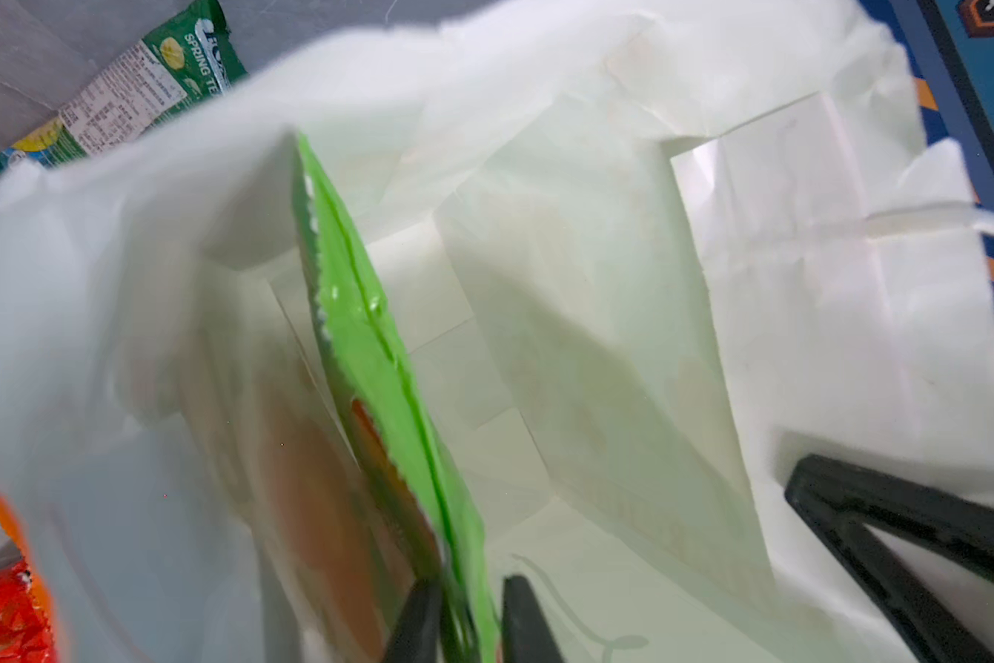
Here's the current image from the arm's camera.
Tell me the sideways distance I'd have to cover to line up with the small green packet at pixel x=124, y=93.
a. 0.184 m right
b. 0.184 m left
b
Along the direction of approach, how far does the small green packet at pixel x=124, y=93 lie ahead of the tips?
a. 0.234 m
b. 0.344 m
a
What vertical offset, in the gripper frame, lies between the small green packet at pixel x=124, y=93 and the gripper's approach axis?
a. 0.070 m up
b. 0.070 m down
a
